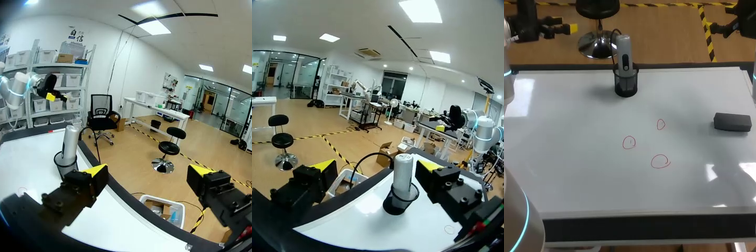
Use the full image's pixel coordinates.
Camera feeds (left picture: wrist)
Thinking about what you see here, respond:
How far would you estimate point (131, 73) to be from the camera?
2.938 meters

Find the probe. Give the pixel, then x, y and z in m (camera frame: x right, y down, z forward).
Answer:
(69, 143), at (-0.182, 0.054, 0.317)

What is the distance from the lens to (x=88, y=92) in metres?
2.386

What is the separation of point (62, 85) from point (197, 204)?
282.5 cm

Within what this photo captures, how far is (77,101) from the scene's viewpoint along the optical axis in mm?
1876

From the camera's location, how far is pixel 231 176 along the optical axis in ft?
3.870

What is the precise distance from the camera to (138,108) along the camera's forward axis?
3.671m

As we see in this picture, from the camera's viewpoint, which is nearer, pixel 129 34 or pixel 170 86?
pixel 129 34

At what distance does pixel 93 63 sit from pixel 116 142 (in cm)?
183.1

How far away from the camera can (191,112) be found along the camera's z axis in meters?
4.695

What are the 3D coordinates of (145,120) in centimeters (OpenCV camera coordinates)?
(63.9, -16.4, 356.4)

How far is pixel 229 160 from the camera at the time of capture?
64.99 inches

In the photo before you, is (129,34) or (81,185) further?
(129,34)

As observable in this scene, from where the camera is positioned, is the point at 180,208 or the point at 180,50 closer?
the point at 180,208

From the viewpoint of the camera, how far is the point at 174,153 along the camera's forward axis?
1337mm

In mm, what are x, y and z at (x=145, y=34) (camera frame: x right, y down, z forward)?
(407, -2562, 2274)

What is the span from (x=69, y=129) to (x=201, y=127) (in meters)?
4.907

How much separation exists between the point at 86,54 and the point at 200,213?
132.04 inches
